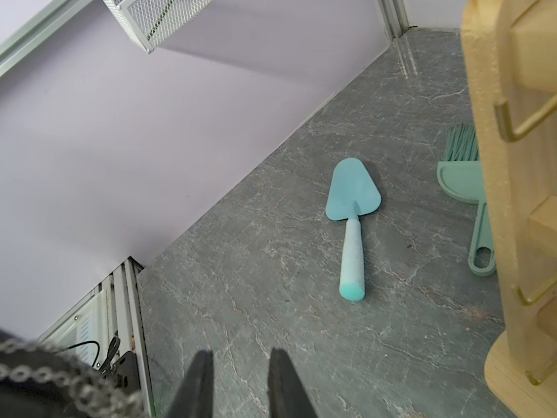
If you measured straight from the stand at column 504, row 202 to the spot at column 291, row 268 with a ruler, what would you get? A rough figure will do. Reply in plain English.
roughly 12 in

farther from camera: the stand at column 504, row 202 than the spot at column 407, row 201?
No.

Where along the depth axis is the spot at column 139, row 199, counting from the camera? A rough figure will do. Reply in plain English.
24 in, roughly.

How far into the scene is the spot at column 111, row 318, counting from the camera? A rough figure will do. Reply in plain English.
Roughly 22 in from the viewpoint.

